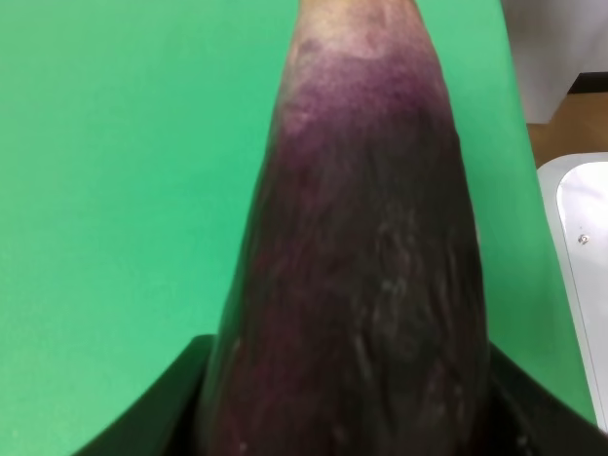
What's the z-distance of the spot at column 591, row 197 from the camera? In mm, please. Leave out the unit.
462
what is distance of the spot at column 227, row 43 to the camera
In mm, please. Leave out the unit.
399
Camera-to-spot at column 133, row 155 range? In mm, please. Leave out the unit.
370
